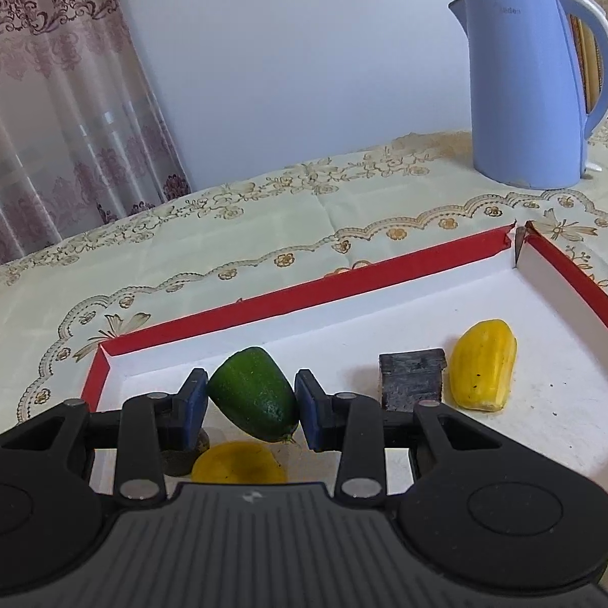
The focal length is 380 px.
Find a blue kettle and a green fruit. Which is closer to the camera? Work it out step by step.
Blue kettle: at (531, 125), depth ≈ 29.8 cm
Green fruit: at (247, 387), depth ≈ 13.2 cm
Compare the depths: 13.2 < 29.8
Closer to the camera: green fruit
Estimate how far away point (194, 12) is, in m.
0.937
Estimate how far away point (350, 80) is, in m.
0.977
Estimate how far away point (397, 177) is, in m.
0.429
